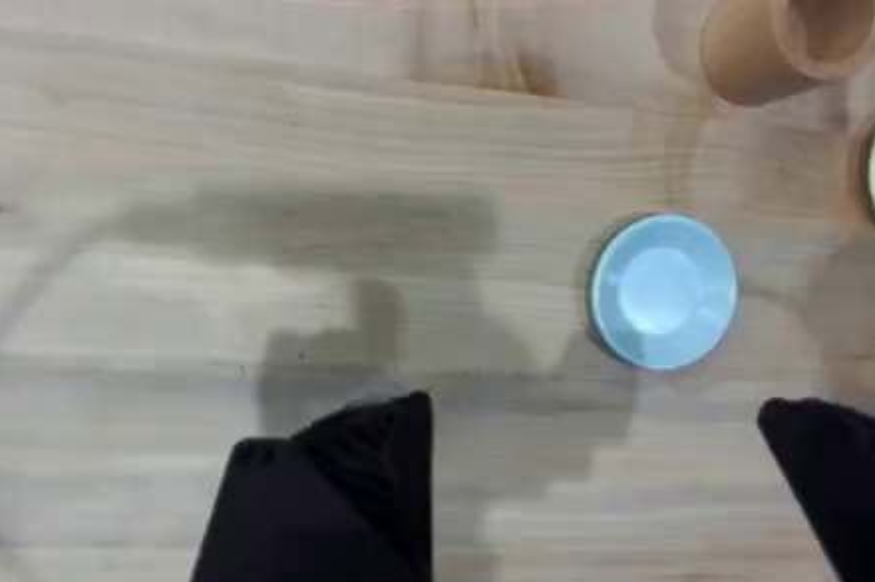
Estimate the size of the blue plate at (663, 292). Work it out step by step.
Physical size ≈ 7.9 cm
Edges: (661, 215), (661, 370)
Size in the image = 370 - 215 = 155 px
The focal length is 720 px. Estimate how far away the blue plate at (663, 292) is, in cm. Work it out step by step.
Depth = focal length × physical size / size in the image = 720 × 7.9 / 155 = 36.7 cm
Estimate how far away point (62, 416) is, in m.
0.33
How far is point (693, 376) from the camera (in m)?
0.39
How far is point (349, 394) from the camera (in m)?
0.36
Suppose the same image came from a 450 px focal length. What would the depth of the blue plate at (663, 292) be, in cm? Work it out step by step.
Depth = focal length × physical size / size in the image = 450 × 7.9 / 155 = 22.9 cm
